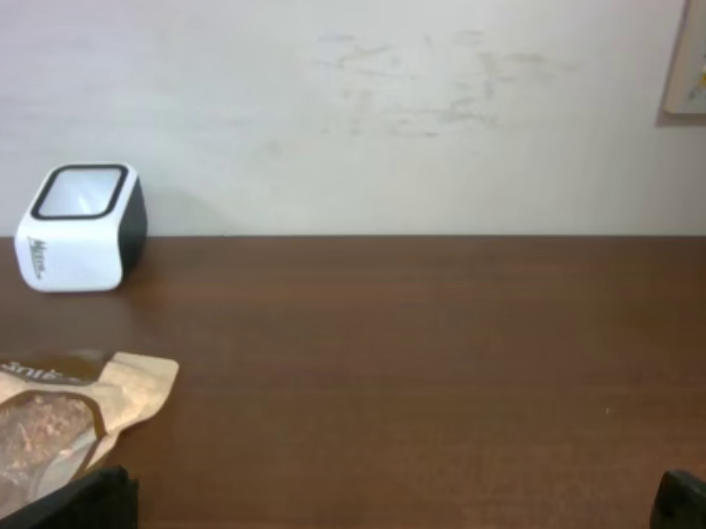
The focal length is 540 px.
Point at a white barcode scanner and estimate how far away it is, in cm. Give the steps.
Pixel: (82, 232)
Edge pixels: (19, 227), (147, 227)
Size in the image = 147 - 19 = 128 px
Real size ≈ 11.6 cm
Distance from the camera = focal length × real size / size in the image = 540 × 11.6 / 128 = 48.9 cm
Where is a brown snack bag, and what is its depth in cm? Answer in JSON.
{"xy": [7, 421], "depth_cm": 29.9}
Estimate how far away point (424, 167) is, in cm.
61.1
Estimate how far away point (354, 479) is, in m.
0.316
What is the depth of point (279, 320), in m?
0.471
